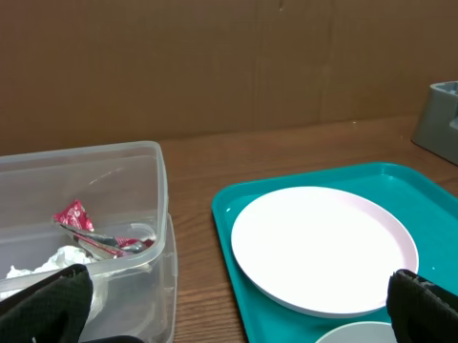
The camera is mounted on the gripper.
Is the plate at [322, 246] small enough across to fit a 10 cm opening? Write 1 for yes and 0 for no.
0
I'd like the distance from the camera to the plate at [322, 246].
33.7 cm
